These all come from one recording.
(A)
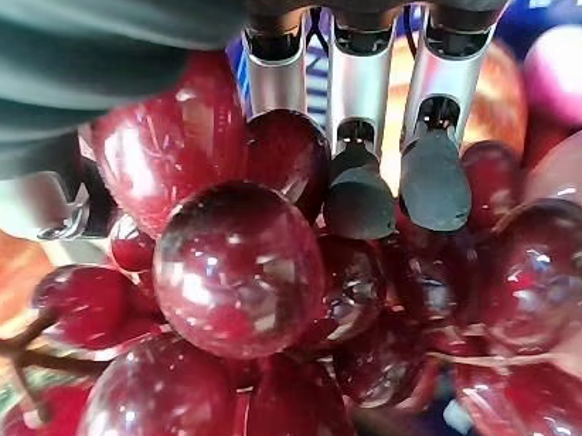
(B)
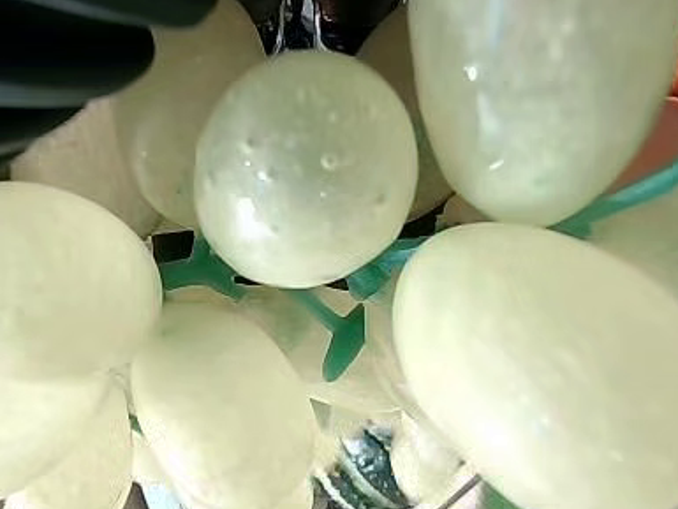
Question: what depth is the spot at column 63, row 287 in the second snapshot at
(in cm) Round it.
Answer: 6

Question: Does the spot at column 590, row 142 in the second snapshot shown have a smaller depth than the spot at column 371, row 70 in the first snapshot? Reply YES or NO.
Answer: YES.

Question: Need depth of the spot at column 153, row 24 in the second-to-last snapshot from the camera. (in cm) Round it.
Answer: 5

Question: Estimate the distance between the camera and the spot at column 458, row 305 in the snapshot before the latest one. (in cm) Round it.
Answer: 9

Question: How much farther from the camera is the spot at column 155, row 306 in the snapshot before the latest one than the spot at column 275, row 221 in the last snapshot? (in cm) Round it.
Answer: 5

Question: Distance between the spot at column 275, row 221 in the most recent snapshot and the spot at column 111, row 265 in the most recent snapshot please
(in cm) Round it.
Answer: 2

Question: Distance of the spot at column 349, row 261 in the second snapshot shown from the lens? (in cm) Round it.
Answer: 7

